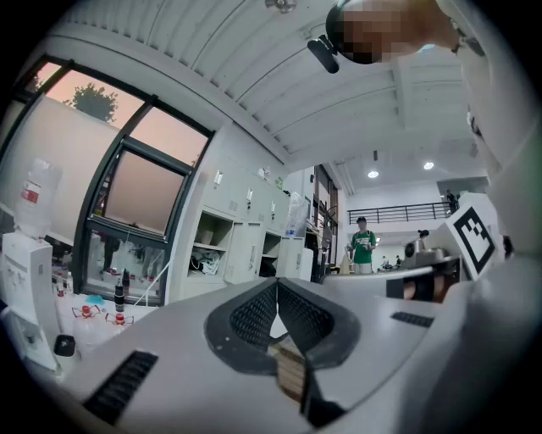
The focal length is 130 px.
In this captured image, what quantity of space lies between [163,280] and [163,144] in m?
1.481

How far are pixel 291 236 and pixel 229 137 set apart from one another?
1.411 m

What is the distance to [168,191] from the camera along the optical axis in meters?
1.174

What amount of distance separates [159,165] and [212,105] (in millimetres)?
942

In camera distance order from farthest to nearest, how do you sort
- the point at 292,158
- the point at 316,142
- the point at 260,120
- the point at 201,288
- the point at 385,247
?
the point at 385,247, the point at 292,158, the point at 316,142, the point at 260,120, the point at 201,288

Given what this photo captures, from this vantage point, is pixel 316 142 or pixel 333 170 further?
pixel 333 170

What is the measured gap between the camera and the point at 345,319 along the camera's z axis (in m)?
0.044

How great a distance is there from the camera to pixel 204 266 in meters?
0.845

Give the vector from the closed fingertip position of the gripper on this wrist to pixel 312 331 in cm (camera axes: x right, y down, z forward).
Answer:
(1.6, 1.5, -5.1)

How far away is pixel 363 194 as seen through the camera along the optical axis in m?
5.595

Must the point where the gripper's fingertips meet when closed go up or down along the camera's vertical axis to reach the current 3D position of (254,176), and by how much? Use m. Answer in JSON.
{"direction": "up", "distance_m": 0.395}

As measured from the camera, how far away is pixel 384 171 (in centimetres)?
429.6

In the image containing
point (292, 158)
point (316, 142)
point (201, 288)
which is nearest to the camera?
point (201, 288)

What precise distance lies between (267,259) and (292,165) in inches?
63.73

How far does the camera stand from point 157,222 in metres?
1.110

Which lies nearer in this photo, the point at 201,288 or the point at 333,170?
the point at 201,288

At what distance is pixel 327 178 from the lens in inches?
201.22

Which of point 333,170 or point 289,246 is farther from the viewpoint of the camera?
point 333,170

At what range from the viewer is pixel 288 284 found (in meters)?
0.098

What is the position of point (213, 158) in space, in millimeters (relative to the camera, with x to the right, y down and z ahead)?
(-440, -433, 873)

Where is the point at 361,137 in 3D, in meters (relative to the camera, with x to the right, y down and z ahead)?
(1.207, -1.062, 1.365)

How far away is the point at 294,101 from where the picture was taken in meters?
1.234

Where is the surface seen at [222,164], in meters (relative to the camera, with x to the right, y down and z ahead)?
(-0.359, -0.377, 0.854)

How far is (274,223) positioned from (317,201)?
9.312 ft

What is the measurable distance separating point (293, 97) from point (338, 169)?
461.9 cm

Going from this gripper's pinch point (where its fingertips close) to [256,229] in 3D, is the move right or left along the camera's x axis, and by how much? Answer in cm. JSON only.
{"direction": "left", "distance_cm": 10.8}

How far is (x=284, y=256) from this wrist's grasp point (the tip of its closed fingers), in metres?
1.165
